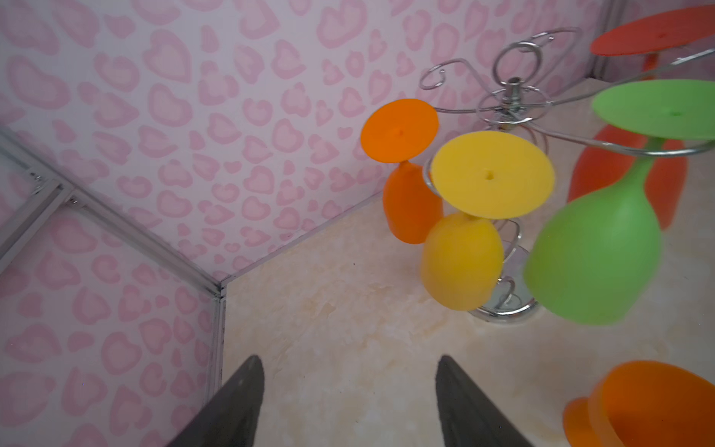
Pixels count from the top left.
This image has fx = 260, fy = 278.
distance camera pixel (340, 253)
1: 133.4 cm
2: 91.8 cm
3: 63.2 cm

3

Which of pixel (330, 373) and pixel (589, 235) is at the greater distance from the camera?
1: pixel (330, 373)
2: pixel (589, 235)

1

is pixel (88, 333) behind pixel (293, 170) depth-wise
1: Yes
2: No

2

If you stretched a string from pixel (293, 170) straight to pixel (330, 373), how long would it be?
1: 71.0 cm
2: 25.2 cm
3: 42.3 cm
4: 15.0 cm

3

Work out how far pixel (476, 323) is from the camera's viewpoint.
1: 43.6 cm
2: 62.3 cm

1

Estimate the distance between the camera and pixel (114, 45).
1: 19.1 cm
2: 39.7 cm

2

